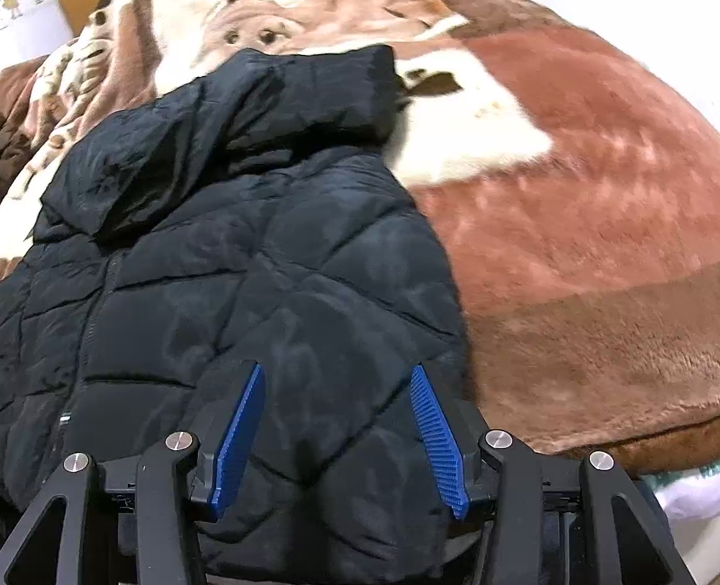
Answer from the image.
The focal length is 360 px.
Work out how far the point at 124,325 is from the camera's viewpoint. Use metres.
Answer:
0.21
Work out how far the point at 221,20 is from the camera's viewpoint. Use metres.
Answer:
0.55
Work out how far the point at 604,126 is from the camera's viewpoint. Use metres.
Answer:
0.25
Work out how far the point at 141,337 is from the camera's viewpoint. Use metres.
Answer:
0.20
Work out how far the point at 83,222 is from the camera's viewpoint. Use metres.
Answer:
0.30
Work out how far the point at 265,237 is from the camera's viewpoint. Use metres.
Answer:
0.22
